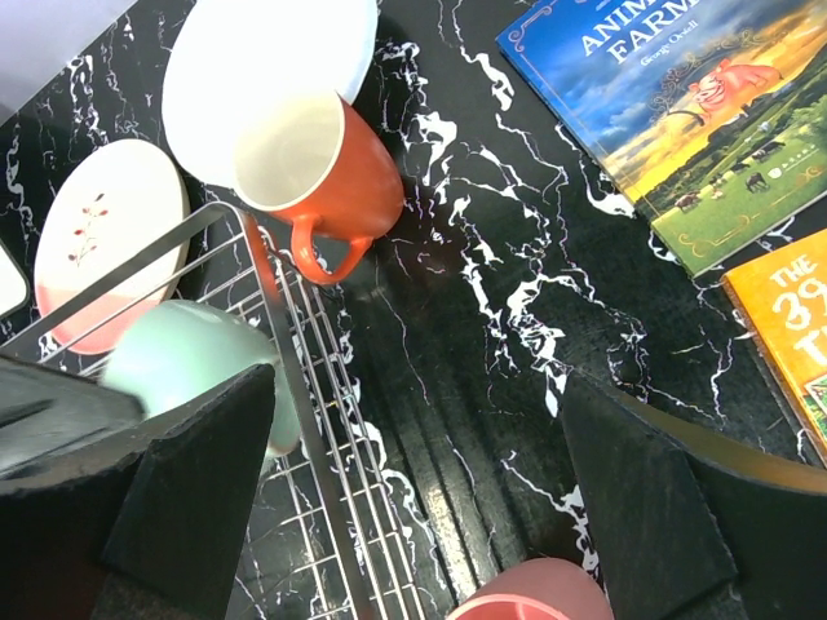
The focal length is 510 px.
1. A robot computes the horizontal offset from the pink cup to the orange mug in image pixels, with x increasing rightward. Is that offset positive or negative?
negative
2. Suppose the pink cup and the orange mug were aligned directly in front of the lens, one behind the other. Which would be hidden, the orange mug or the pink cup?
the orange mug
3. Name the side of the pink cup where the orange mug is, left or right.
left
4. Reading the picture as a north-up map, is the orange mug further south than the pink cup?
no
